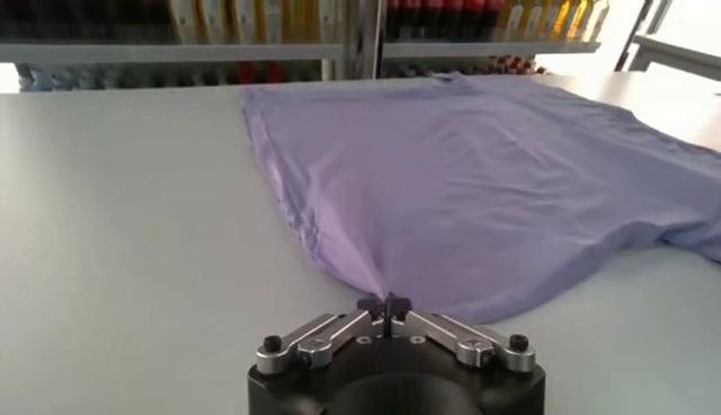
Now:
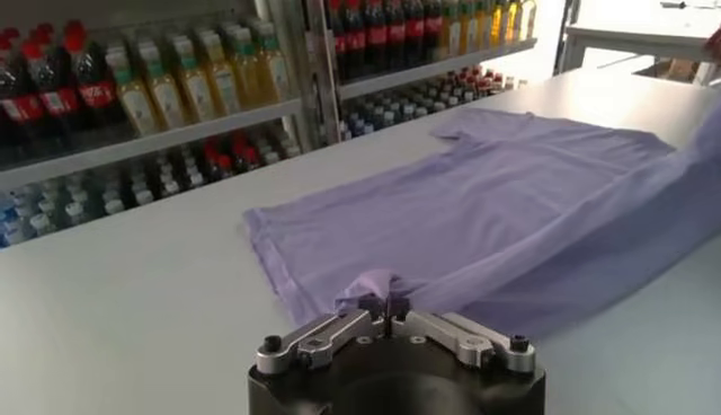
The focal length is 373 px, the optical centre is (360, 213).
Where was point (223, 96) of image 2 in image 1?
[268, 22]
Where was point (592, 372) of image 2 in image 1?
[538, 307]
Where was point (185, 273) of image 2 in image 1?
[179, 145]
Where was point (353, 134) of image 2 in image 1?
hidden
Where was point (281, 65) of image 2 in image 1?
[330, 5]
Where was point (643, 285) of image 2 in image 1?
[621, 254]
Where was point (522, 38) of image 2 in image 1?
[584, 39]
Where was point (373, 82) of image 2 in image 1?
[419, 47]
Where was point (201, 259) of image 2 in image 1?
[197, 138]
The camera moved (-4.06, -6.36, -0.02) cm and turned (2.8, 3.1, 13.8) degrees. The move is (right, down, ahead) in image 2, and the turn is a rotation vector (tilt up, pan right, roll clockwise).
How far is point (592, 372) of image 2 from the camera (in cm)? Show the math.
In image 1: (538, 307)
Lens distortion: small
Corrected for the turn = (538, 307) rotated by (-2.8, -3.1, -13.8) degrees = (535, 281)
Shift in y = 281 - 372 = -91 px
Pixels from centre = 281 - 213 = 68 px
Depth = (focal length * move down - pixels from centre * move ahead) / shift = (373 * (-6.36) - 68 * (-0.02)) / (-91) = (-2372.28 - (-1.36)) / (-91) = -2370.92 / (-91) = 26.1 cm
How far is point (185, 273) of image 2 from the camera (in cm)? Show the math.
In image 1: (179, 145)
Lens distortion: small
Corrected for the turn = (179, 145) rotated by (-2.8, -3.1, -13.8) degrees = (145, 210)
Shift in y = 210 - 273 = -63 px
Pixels from centre = 210 - 213 = -3 px
Depth = (focal length * move down - pixels from centre * move ahead) / shift = (373 * (-6.36) - (-3) * (-0.02)) / (-63) = (-2372.28 - 0.06) / (-63) = -2372.34 / (-63) = 37.7 cm
